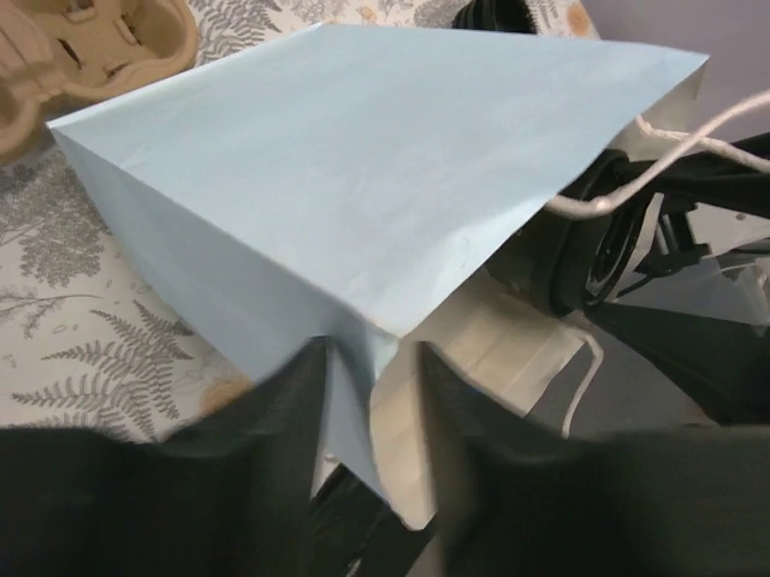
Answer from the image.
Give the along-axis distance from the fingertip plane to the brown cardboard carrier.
24.4 centimeters.

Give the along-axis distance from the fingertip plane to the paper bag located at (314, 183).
5.3 centimeters.

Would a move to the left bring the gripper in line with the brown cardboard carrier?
Yes.

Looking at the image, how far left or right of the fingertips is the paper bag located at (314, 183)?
2.0 centimeters to the left.

